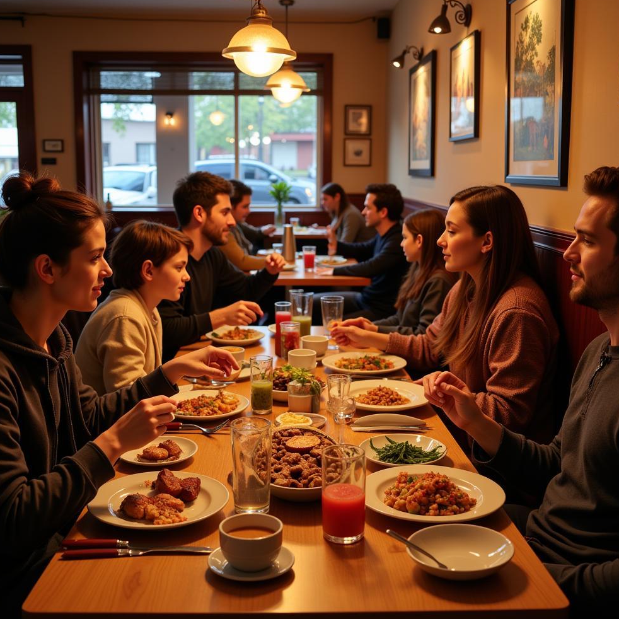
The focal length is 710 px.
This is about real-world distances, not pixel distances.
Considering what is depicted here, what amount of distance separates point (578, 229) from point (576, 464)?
0.55 m

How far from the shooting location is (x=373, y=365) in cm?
257

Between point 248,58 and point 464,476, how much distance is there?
216 cm

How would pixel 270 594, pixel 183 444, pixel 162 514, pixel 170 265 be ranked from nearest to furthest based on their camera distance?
1. pixel 270 594
2. pixel 162 514
3. pixel 183 444
4. pixel 170 265

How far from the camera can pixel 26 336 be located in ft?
5.01

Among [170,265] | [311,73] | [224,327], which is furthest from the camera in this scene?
[311,73]

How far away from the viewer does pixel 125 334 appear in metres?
2.29

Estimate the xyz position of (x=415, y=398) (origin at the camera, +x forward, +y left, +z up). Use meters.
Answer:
(2.17, -0.32, -0.27)

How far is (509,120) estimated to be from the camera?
11.4 ft

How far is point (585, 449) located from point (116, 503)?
3.30ft

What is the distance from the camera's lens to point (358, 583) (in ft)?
3.89

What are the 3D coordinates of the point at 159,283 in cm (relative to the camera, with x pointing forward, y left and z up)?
(259, 55, 10)

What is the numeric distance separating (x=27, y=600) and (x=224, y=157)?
814 centimetres

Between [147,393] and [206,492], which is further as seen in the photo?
[147,393]

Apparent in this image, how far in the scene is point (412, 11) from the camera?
6.50 m

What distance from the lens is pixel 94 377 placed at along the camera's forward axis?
93.3 inches

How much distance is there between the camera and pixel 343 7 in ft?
25.0

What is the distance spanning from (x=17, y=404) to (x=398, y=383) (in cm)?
124

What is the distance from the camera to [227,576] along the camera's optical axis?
3.88ft

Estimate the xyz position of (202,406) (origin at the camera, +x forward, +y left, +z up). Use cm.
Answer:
(203, 31, -28)

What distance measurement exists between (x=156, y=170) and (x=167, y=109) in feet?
2.44

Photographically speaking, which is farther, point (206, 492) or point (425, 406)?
point (425, 406)

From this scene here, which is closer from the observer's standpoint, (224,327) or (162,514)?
(162,514)
